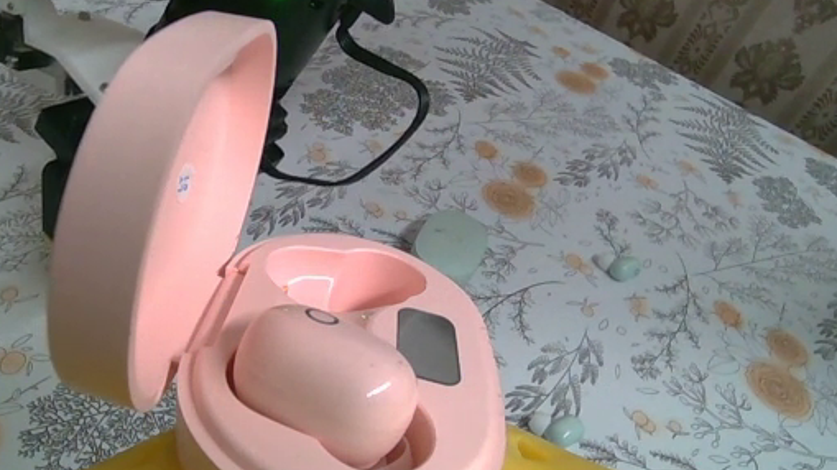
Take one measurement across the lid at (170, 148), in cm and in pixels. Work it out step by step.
True size: about 4.6 cm
Edges: (98, 395), (210, 13)
Apparent size = sqrt((210 - 98)^2 + (395 - 13)^2) = 398 px
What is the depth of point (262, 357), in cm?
6.9
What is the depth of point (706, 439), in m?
0.351
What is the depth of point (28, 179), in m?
0.392
